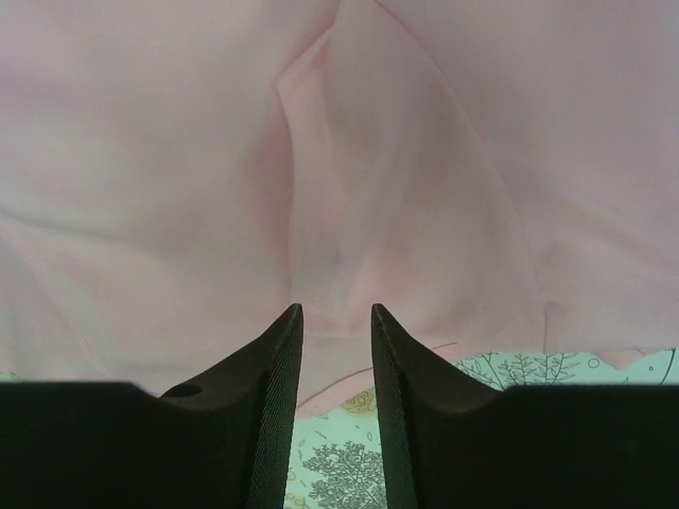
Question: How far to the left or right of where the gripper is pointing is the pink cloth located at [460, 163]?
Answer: Right: 0.054 m

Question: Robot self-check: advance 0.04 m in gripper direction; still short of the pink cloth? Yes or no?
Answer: Yes

